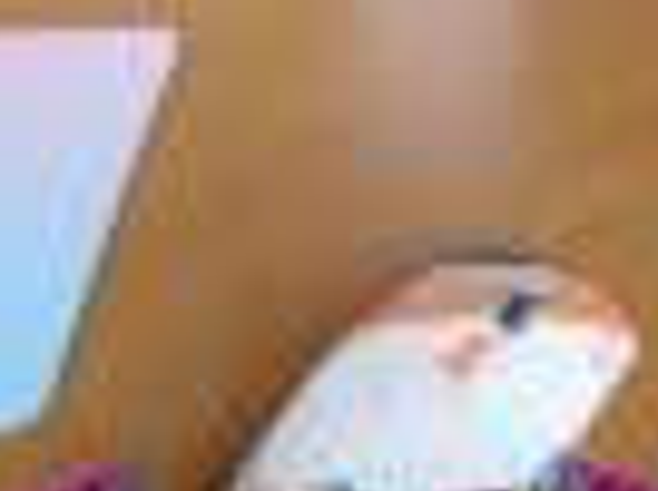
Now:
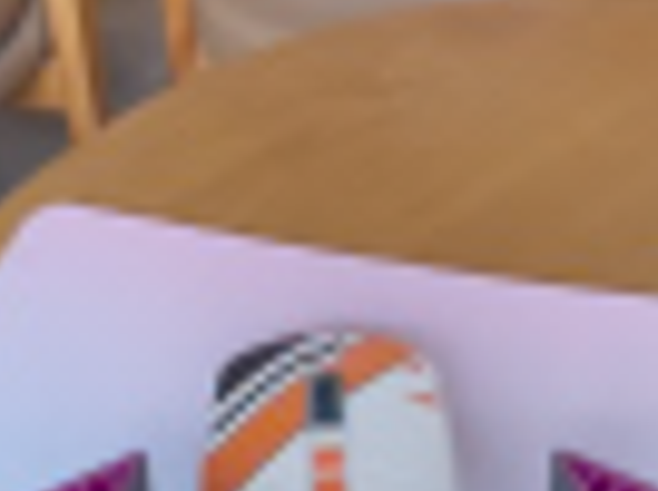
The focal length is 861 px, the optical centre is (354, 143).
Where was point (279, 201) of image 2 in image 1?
out of view
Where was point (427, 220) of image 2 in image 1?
out of view
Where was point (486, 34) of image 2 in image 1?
out of view
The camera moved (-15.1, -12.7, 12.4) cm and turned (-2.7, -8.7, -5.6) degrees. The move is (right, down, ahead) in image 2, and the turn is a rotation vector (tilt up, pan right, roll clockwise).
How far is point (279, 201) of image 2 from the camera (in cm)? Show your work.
Match in image 1: out of view, so can't triangulate
Depth ≈ 30.7 cm
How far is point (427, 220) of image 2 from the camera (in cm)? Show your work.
Match in image 1: out of view, so can't triangulate
Depth ≈ 29.8 cm
